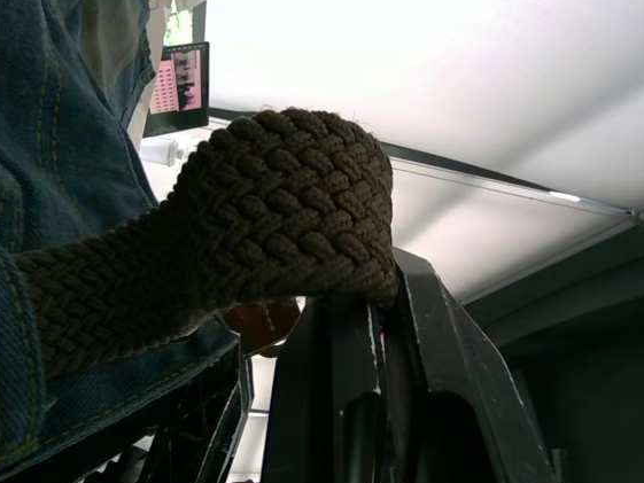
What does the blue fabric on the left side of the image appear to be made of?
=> Denim.
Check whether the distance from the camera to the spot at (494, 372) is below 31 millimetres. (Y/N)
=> N
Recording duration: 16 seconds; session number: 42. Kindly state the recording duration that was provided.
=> The recording duration is 16 seconds.
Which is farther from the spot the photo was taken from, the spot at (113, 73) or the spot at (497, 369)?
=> The spot at (113, 73)
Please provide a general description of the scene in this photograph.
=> A brown braided strap extends from blue denim fabric at the left and folds over near the ends of a dark gripper. Behind it are a pale surface crossed by a dark line and, towards the upper left, a dark-edged rectangular item with a pink area. The lower right of the view is in deep shadow.
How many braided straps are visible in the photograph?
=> There is one braided strap visible.
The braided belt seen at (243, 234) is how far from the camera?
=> 71 millimetres
